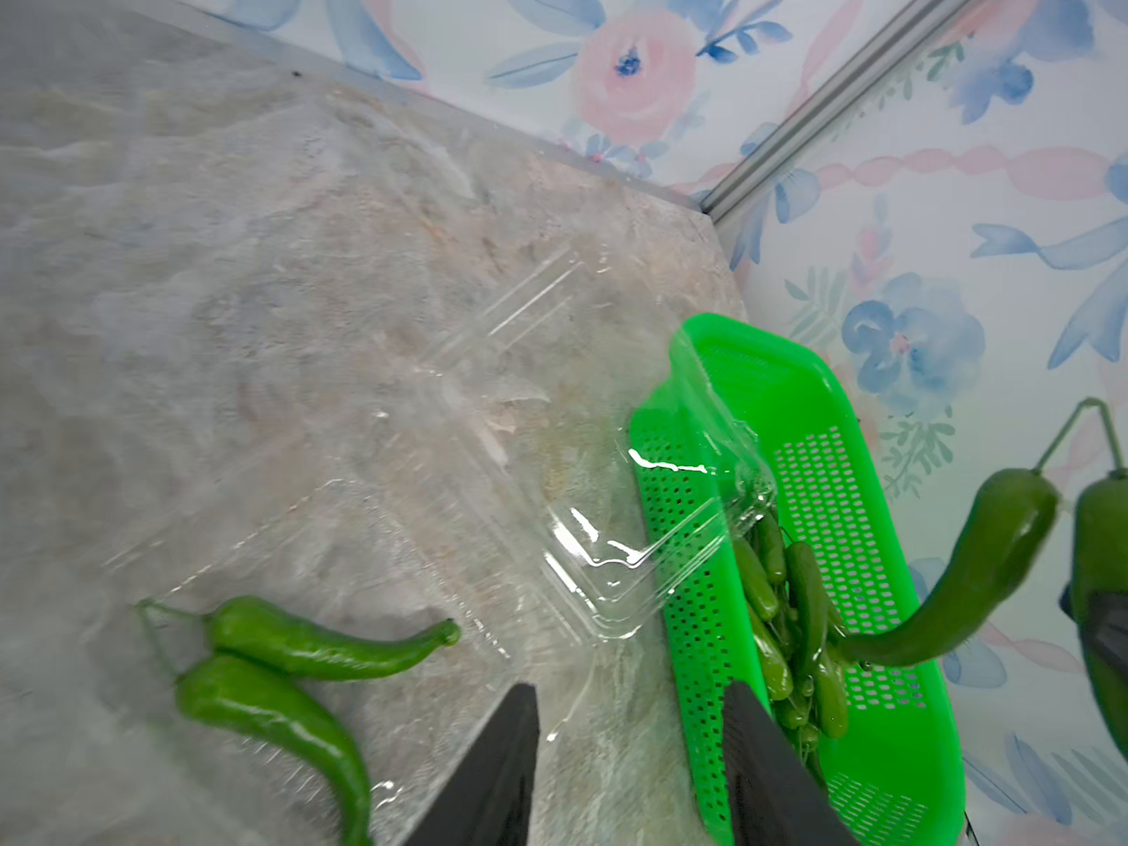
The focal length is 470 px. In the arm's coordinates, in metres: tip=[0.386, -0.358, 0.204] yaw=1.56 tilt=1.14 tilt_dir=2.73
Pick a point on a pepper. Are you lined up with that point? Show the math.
Pepper: pixel (235, 694)
Where the gripper would land if lowered vertically: (370, 711)
Offset right in the image ≈ -0.055 m
Offset up in the image ≈ 0.003 m
Image right, in the arm's axes = (cos(yaw), sin(yaw)) = (cos(1.56), sin(1.56)) = (0.011, 1.000)
Image up, in the arm's axes = (-sin(yaw), cos(yaw)) = (-1.000, 0.011)
Move = offset right * image right + offset up * image up = -0.055 * (0.011, 1.000) + 0.003 * (-1.000, 0.011) = (-0.004, -0.055) m
Target = tip + move = (0.386, -0.358) + (-0.004, -0.055) = (0.382, -0.413) m
Distance to move = sqrt((-0.004)^2 + (-0.055)^2) = 0.055 m
Lined up (within 0.02 m)? 0.055 >= 0.02, so no
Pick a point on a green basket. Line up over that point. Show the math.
Green basket: pixel (893, 765)
Where the gripper would land if lowered vertically: (370, 711)
Offset right in the image ≈ 0.409 m
Offset up in the image ≈ -0.036 m
Image right, in the arm's axes = (cos(yaw), sin(yaw)) = (cos(1.56), sin(1.56)) = (0.011, 1.000)
Image up, in the arm's axes = (-sin(yaw), cos(yaw)) = (-1.000, 0.011)
Move = offset right * image right + offset up * image up = 0.409 * (0.011, 1.000) + (-0.036) * (-1.000, 0.011) = (0.040, 0.409) m
Target = tip + move = (0.386, -0.358) + (0.040, 0.409) = (0.426, 0.051) m
Distance to move = sqrt(0.040^2 + 0.409^2) = 0.411 m
Lined up before moving (within 0.02 m)? 0.411 >= 0.02, so no
